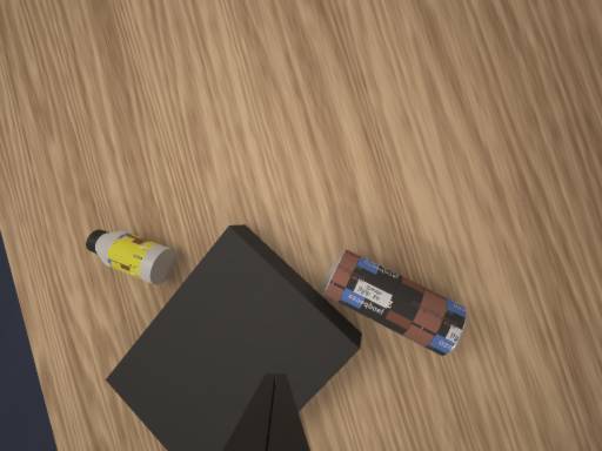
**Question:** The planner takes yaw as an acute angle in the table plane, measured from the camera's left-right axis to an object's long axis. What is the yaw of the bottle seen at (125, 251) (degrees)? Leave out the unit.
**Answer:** 17

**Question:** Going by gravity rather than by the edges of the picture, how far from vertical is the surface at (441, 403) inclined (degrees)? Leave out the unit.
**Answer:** 90

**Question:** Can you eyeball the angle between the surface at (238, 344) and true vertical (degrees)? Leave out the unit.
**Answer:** 90

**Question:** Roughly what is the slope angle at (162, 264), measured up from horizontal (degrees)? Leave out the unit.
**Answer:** 90

